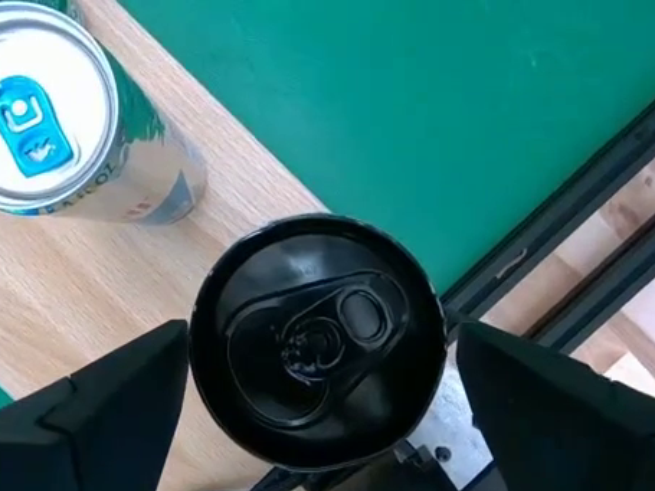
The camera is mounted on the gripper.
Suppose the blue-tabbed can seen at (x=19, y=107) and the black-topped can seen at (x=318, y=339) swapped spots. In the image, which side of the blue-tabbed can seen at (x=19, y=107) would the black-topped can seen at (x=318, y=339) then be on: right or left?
Left
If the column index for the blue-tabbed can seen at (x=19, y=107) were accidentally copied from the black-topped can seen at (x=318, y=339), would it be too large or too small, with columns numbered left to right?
Too large
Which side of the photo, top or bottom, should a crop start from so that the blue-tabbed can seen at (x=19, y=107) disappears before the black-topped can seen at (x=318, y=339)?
Top
